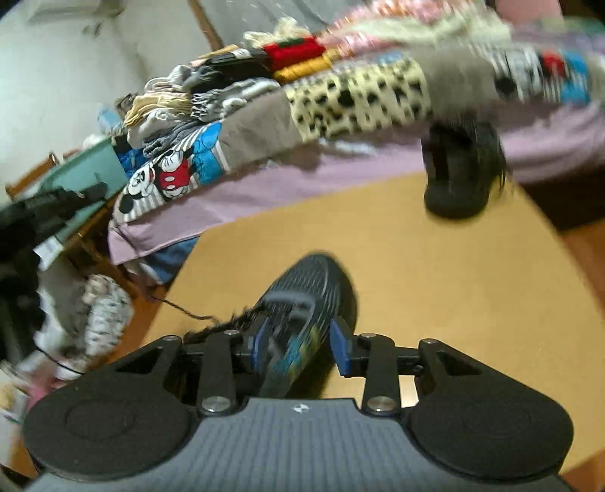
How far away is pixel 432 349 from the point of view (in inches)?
3.23

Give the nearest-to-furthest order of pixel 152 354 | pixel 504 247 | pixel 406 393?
pixel 152 354, pixel 406 393, pixel 504 247

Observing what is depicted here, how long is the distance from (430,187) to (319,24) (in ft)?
6.925

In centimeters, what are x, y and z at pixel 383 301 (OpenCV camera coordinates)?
(9.6, 5.2, 30.5)

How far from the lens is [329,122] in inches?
20.72

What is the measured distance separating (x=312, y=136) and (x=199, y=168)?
27.0cm

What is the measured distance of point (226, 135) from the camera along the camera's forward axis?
0.569 meters

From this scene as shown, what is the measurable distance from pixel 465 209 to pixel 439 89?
30.1cm

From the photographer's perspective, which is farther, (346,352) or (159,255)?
(159,255)

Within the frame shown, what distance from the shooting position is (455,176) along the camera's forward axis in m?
0.318

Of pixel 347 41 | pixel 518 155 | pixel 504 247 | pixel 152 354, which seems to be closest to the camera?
pixel 152 354

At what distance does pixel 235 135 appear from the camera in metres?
0.564

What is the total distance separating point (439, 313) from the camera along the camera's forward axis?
263 millimetres

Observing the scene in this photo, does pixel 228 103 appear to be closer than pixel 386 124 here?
No

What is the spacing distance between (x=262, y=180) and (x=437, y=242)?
40.3 cm

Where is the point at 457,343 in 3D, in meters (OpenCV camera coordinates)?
(0.153, 0.084, 0.229)

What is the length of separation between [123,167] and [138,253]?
0.908m

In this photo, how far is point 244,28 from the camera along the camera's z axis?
1.721m

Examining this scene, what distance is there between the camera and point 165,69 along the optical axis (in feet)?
6.559

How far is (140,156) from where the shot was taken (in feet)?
4.447

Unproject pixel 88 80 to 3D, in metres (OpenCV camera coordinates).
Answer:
(-1.631, -1.364, 1.389)

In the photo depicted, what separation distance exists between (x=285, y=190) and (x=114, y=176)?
1125 mm

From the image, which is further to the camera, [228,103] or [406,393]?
[228,103]
